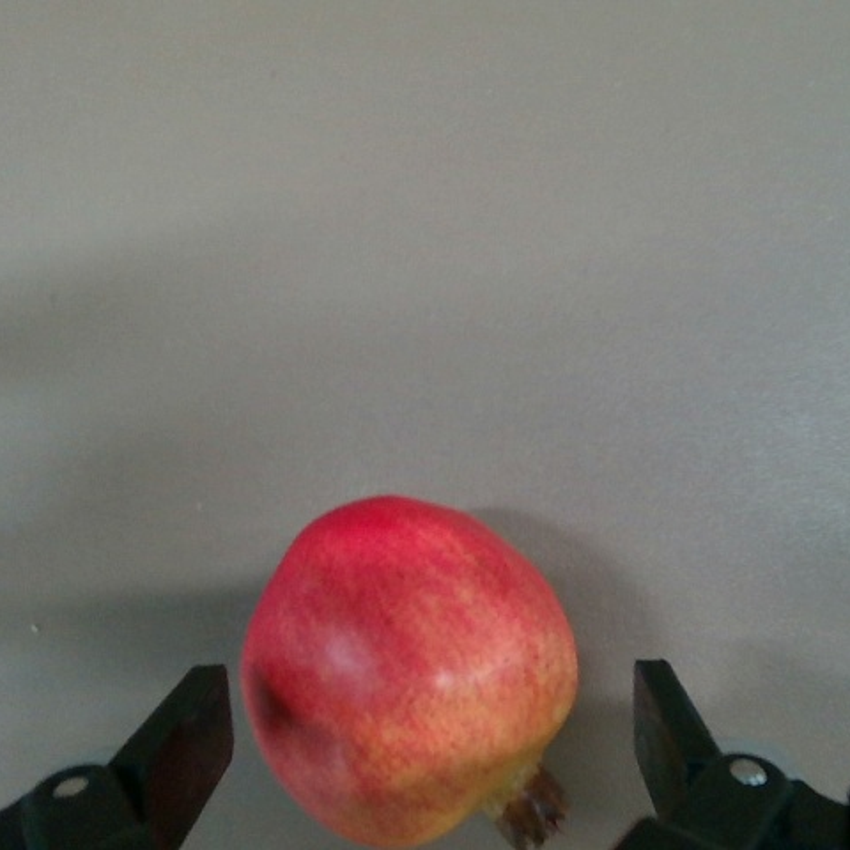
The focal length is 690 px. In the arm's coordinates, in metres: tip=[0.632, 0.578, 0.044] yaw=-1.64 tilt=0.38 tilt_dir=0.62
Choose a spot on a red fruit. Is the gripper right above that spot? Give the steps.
Red fruit: pixel (411, 670)
Where the gripper would land: (433, 677)
Gap right in the picture ≈ 0.006 m (measured in the arm's xy plane; from this camera angle, the point appears left of the landing spot)
Gap up in the picture ≈ 0.007 m
Picture right, in the arm's axes = (cos(yaw), sin(yaw)) = (cos(-1.64), sin(-1.64)) = (-0.069, -0.998)
Picture up, in the arm's axes = (-sin(yaw), cos(yaw)) = (0.998, -0.069)
Move = gap right · picture right + gap up · picture up = 0.006 · (-0.069, -0.998) + 0.007 · (0.998, -0.069) = (0.007, -0.006) m
Target = tip + move = (0.632, 0.578) + (0.007, -0.006) = (0.639, 0.572) m
Distance to move = √(0.007² + (-0.006)²) = 0.009 m
Lined up (within 0.02 m)? 0.009 < 0.02, so yes
